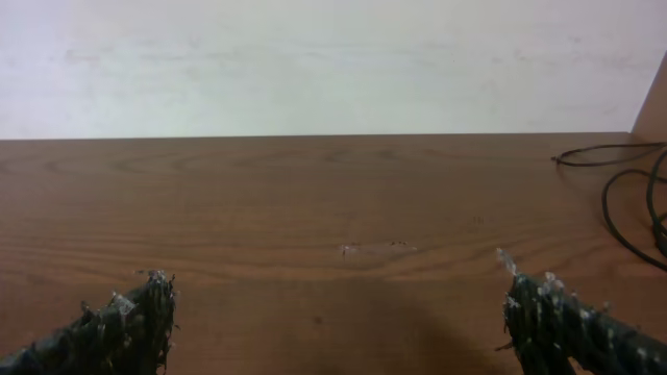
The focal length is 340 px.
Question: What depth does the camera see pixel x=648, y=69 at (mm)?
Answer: 563 mm

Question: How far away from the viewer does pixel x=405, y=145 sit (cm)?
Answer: 58.2 cm

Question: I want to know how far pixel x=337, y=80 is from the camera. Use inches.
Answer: 22.5 in

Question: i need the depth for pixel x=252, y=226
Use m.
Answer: 0.395 m

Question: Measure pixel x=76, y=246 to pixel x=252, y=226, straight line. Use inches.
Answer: 7.5 in

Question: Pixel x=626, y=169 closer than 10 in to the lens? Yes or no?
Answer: no

